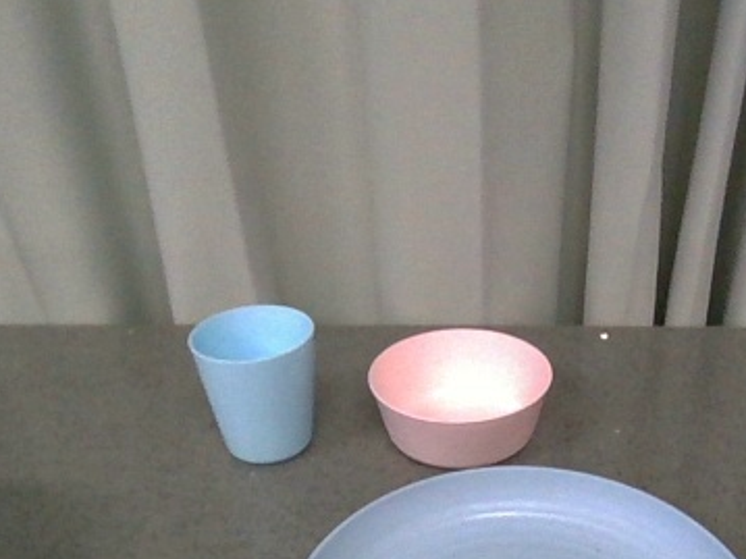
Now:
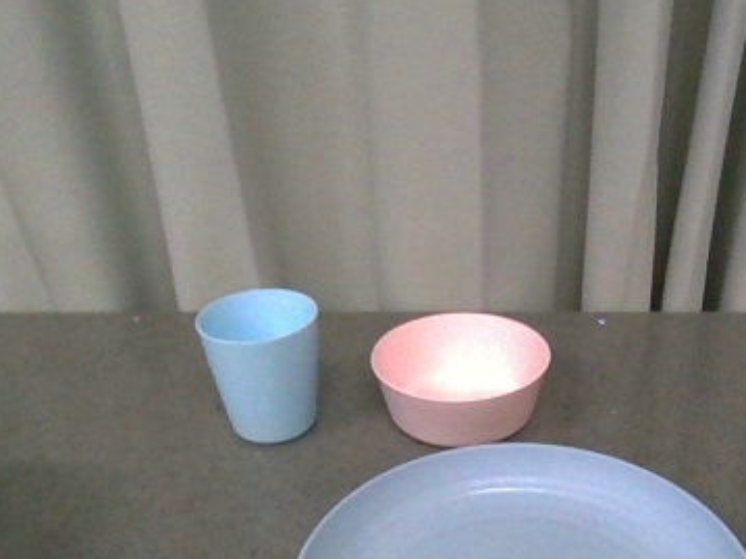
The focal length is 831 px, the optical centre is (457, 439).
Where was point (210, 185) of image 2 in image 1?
[206, 198]
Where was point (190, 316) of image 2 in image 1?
[184, 330]
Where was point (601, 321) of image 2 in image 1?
[604, 335]
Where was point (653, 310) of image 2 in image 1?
[656, 325]
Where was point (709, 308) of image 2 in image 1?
[714, 323]
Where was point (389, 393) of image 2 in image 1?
[387, 413]
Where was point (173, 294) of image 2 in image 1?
[168, 305]
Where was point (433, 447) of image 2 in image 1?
[432, 469]
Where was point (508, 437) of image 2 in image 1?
[508, 458]
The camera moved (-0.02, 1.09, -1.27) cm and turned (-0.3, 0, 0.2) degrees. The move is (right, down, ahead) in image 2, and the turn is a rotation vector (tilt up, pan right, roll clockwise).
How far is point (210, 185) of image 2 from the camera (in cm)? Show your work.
Match in image 1: (206, 198)
Lens distortion: small
Without the rotation = (206, 198) rotated by (0.3, 0, -0.2) degrees = (205, 194)
Shift in y = 194 − 185 = 9 px, too small to triangulate
Estimated depth ≈ 65.5 cm
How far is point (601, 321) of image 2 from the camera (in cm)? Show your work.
Match in image 1: (604, 335)
Lens distortion: small
Without the rotation = (604, 335) rotated by (0.3, 0, -0.2) degrees = (604, 330)
Shift in y = 330 − 321 = 9 px, too small to triangulate
Estimated depth ≈ 70.7 cm
